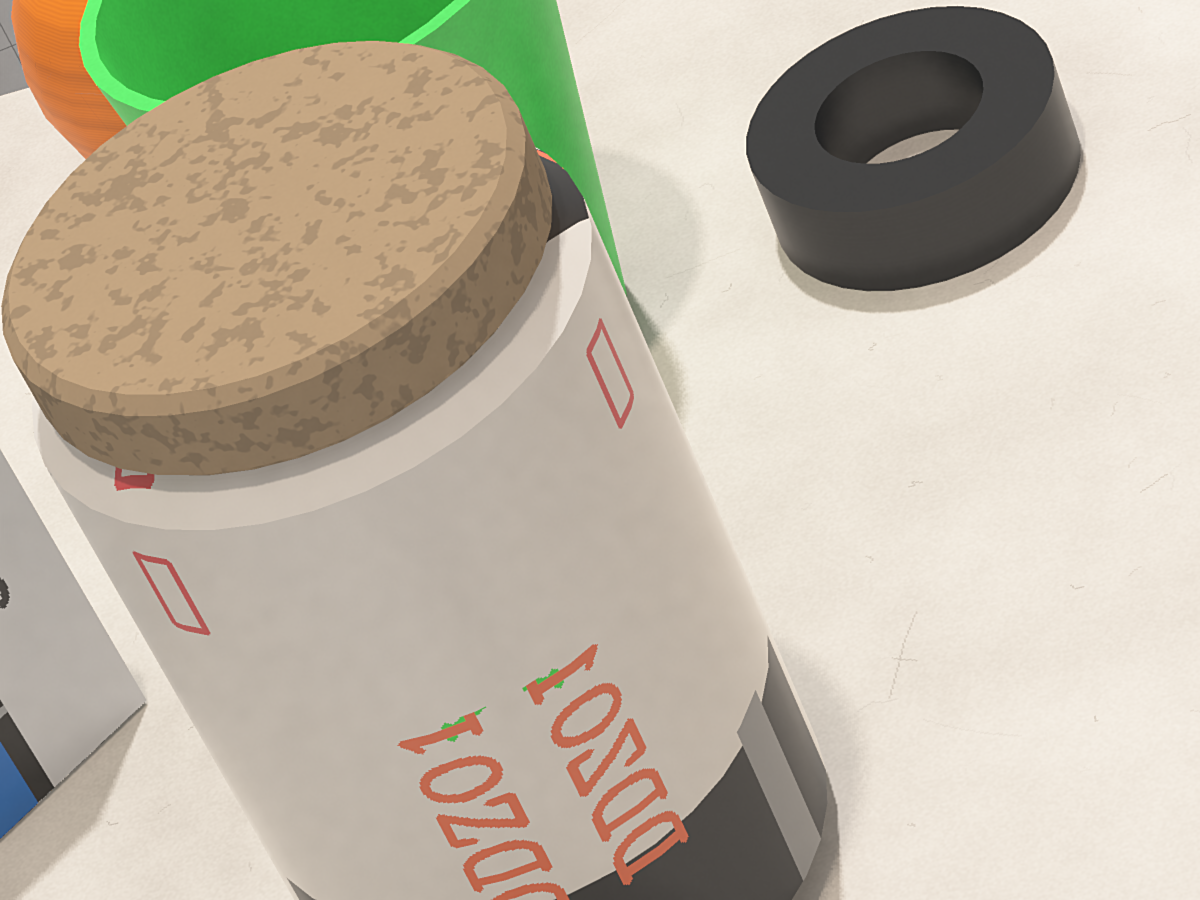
hey which is further back, the spot at pixel (x=147, y=17) or the spot at pixel (x=481, y=84)
A) the spot at pixel (x=481, y=84) B) the spot at pixel (x=147, y=17)
Answer: B) the spot at pixel (x=147, y=17)
I'm trying to tell which is farther from the camera, the spot at pixel (x=685, y=412) or the spot at pixel (x=725, y=586).
A) the spot at pixel (x=725, y=586) B) the spot at pixel (x=685, y=412)
Answer: B) the spot at pixel (x=685, y=412)
Distance of the spot at pixel (x=685, y=412) relative to the spot at pixel (x=329, y=820)?
A) 27.4 cm B) 47.0 cm C) 16.0 cm
Answer: C) 16.0 cm
Tell me how far into the scene the jar near (x=407, y=496) sits, measured from the camera.
A) 52.8 cm B) 112.8 cm
Answer: A) 52.8 cm
